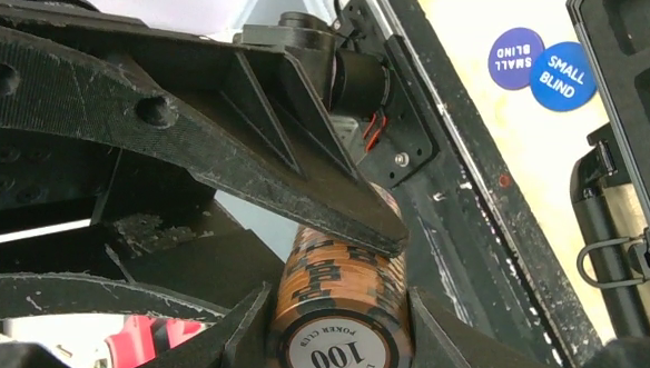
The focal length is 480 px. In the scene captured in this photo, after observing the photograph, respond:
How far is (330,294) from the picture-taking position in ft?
0.394

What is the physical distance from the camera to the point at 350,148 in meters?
0.511

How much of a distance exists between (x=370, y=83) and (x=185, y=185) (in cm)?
29.1

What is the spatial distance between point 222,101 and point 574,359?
318mm

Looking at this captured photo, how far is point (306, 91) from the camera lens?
0.544 ft

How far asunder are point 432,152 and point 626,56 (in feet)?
0.614

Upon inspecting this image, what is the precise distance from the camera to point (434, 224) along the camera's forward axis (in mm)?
428

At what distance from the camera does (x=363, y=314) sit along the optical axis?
11.9 centimetres

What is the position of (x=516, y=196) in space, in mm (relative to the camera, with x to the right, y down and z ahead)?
(149, 9, 368)

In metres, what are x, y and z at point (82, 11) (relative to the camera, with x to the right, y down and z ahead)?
(-0.068, -0.049, 0.138)

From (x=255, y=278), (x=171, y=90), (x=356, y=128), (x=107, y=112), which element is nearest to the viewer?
(x=107, y=112)

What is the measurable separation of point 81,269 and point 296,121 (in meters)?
0.081

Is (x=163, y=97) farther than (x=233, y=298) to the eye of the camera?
No

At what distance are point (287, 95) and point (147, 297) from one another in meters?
0.080

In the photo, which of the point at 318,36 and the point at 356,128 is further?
the point at 356,128

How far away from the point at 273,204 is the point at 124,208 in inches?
2.52

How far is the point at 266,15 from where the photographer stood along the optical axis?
0.667 m

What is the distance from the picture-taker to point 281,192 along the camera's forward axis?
134 millimetres

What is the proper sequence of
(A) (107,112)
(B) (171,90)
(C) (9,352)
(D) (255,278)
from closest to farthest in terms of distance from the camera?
1. (C) (9,352)
2. (A) (107,112)
3. (B) (171,90)
4. (D) (255,278)

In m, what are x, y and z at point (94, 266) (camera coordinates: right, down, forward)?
(-0.069, 0.025, 0.149)

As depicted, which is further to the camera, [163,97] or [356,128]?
[356,128]

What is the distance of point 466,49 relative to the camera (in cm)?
40.0

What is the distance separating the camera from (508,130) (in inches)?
14.61
